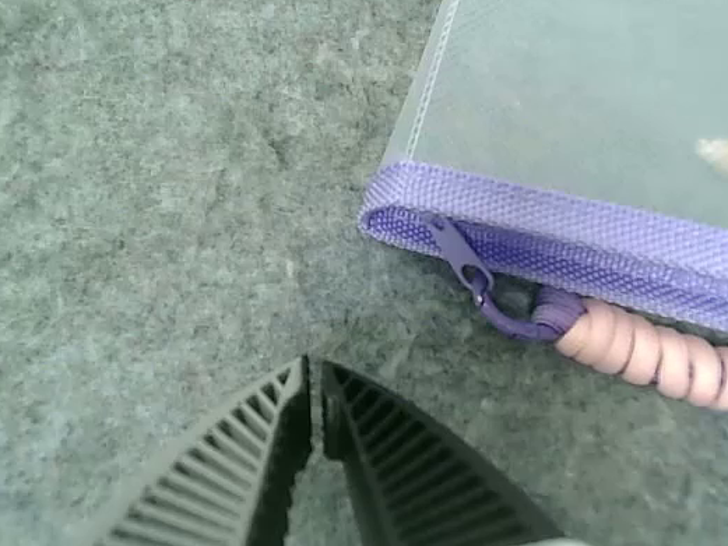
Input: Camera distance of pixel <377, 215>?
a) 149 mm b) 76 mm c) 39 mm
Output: a
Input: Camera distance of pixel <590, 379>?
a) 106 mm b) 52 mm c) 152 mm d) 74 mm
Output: c
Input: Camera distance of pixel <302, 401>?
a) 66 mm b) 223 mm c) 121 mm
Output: c
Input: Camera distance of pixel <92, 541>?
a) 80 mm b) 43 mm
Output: a
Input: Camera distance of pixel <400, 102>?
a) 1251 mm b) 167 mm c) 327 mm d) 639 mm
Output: b
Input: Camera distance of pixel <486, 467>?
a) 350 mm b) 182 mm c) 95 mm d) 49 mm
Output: c
